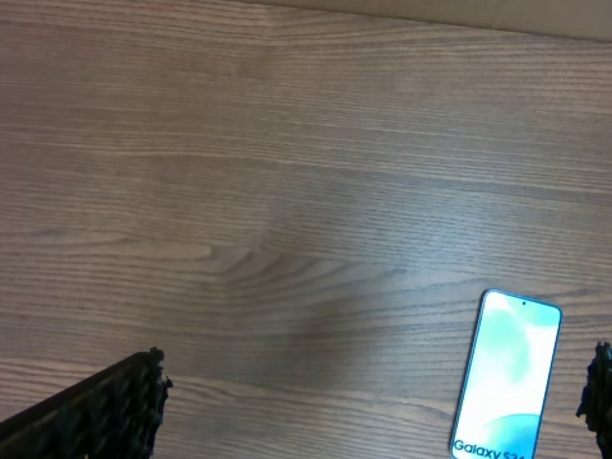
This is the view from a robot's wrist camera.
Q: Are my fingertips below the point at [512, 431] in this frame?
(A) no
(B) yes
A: (A) no
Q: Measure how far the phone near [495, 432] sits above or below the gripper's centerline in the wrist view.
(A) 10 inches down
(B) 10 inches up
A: (A) 10 inches down
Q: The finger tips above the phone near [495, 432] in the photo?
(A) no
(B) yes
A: (B) yes
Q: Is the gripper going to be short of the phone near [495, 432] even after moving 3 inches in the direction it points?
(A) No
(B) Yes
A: (B) Yes
